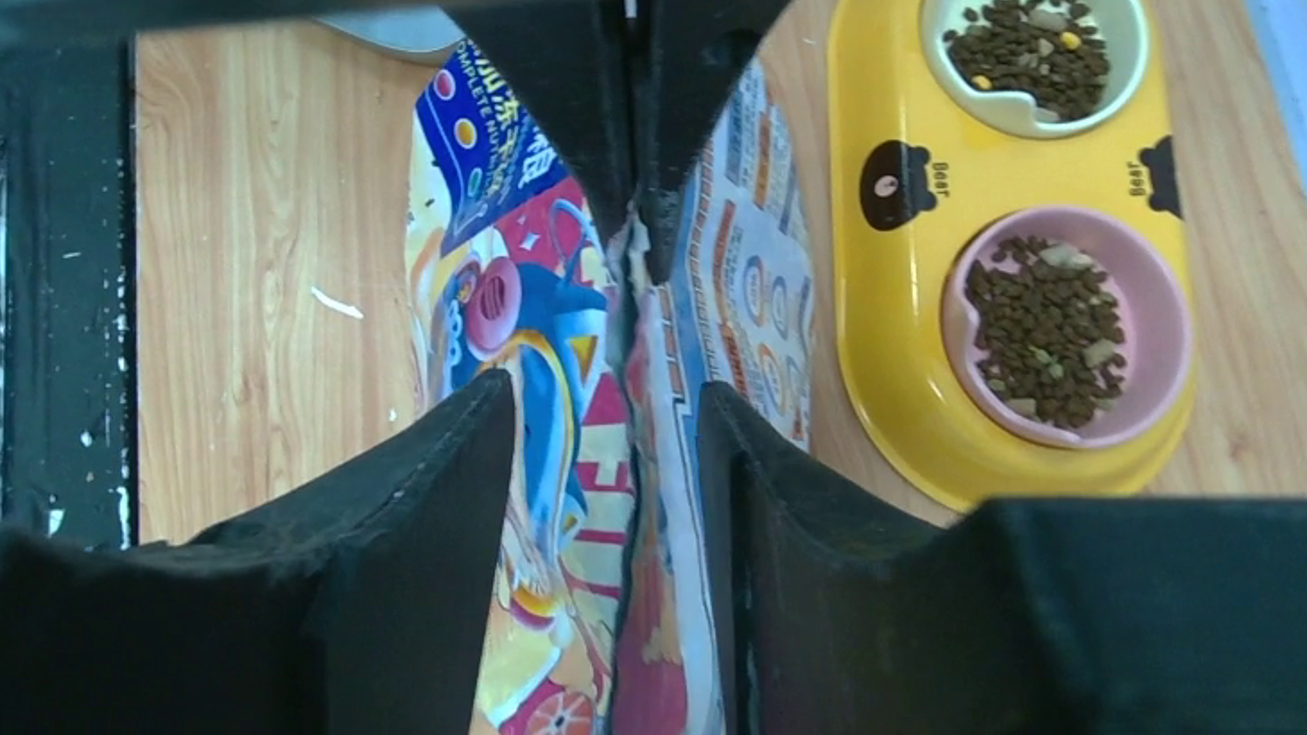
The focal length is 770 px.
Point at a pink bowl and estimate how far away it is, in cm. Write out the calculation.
Location: (1146, 287)
Edge pixels: (943, 327), (1191, 327)
Span in pixels = 1191 - 943 = 248 px
Physical span ~ 13.3 cm
Depth = focal length * physical span / span in pixels = 770 * 13.3 / 248 = 41.3 cm
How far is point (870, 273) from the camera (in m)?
0.429
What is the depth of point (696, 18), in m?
0.100
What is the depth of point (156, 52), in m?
0.461
